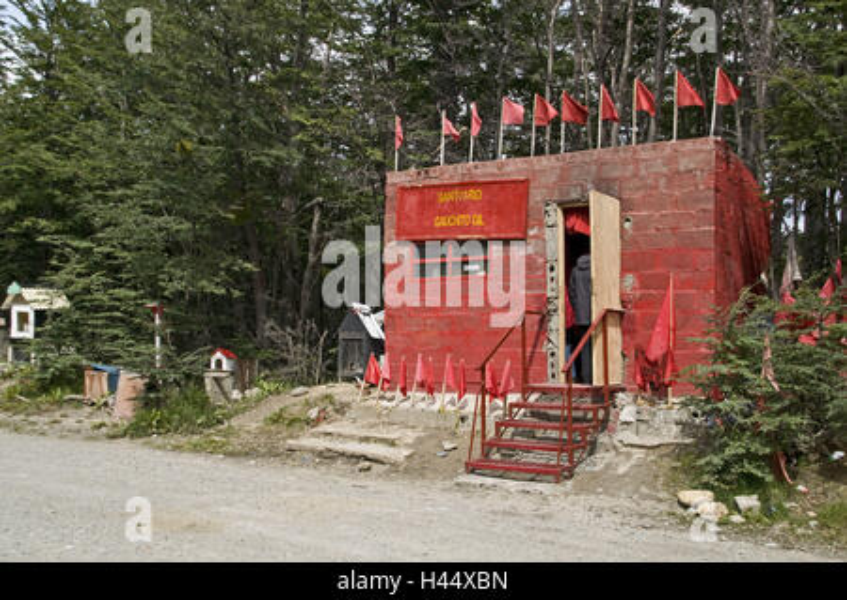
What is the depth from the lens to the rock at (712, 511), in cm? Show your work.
Edges: (696, 509), (728, 513)
True span across the line of sight: about 30.9 cm
Apparent span = sqrt((728 - 696)^2 + (513 - 509)^2) = 32 px
Focal length: about 720 px
Depth = focal length * true span / apparent span = 720 * 30.9 / 32 = 695.2 cm
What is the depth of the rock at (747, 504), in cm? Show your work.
Edges: (734, 504), (761, 504)
True span across the line of sight: about 25.2 cm
Apparent span = 761 - 734 = 27 px
Depth = focal length * true span / apparent span = 720 * 25.2 / 27 = 672.0 cm
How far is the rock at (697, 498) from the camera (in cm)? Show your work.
Edges: (676, 499), (714, 496)
True span across the line of sight: about 37.7 cm
Apparent span = sqrt((714 - 676)^2 + (499 - 496)^2) = 38 px
Depth = focal length * true span / apparent span = 720 * 37.7 / 38 = 714.3 cm
